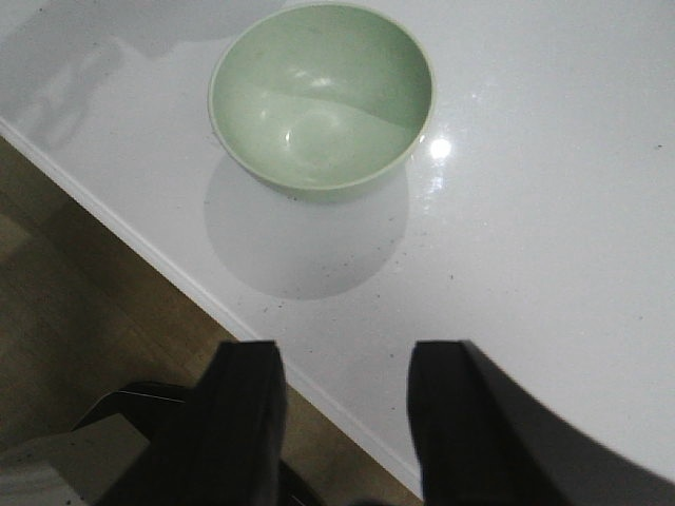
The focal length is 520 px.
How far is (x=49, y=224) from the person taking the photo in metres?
1.149

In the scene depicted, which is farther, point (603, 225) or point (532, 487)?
point (603, 225)

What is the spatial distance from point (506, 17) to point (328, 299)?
0.262 metres

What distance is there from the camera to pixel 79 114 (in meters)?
0.380

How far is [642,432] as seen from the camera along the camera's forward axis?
0.940 feet

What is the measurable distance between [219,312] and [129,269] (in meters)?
0.861

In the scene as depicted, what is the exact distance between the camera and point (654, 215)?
33.5cm

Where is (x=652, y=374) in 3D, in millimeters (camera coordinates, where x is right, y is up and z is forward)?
(181, -76, 298)

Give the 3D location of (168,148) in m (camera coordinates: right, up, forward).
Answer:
(-0.117, 0.065, 0.367)

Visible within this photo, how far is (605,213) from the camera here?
0.337 meters

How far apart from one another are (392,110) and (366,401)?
0.606 ft

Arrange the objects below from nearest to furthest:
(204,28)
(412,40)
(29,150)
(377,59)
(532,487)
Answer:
(532,487) → (412,40) → (377,59) → (29,150) → (204,28)

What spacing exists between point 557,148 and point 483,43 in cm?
10.1

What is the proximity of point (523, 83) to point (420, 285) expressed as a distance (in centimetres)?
17.3

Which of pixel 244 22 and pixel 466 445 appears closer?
pixel 466 445

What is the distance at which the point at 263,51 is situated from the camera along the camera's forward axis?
0.339 metres

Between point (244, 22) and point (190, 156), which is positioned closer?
point (190, 156)

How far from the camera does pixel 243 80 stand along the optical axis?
33.4 centimetres

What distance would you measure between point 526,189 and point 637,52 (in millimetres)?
148

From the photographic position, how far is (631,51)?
38.6cm

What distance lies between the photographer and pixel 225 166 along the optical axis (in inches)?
14.20

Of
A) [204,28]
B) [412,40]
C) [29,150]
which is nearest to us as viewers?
[412,40]

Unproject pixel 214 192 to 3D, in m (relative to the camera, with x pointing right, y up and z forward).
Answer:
(-0.081, 0.033, 0.353)
